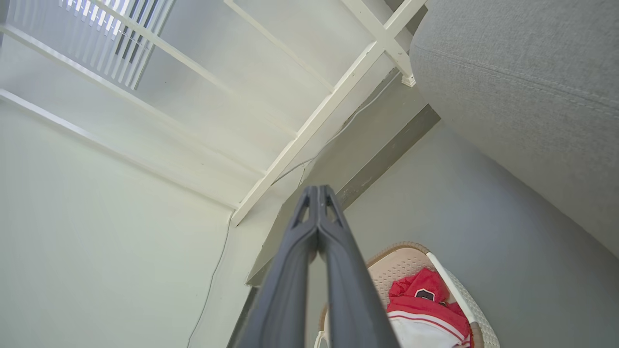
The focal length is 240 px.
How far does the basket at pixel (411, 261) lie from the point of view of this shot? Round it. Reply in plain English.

The distance from the camera to the basket at pixel (411, 261) is 42 centimetres.

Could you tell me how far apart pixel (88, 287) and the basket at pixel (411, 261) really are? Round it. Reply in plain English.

The segment joining pixel (88, 287) and the basket at pixel (411, 261) has a length of 92 centimetres.

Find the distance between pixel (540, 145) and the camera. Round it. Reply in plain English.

Pixel (540, 145) sits 20 centimetres from the camera.

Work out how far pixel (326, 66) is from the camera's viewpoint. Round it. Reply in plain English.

Relative to the camera, pixel (326, 66) sits at a depth of 90 centimetres.

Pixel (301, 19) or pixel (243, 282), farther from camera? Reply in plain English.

Given pixel (301, 19) and pixel (243, 282), the farther one from the lens is pixel (243, 282).

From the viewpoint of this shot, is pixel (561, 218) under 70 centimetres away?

Yes.

